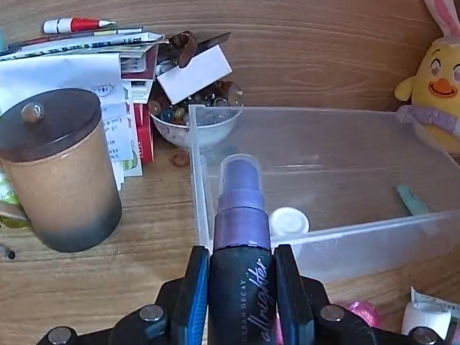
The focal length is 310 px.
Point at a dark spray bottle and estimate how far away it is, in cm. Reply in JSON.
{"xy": [241, 288], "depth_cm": 9.8}
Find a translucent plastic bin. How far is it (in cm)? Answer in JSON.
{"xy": [330, 164], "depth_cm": 35.5}
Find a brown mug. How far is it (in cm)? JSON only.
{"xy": [49, 142], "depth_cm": 16.3}
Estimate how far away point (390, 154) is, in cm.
36.0
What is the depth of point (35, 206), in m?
0.189
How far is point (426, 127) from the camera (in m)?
0.381
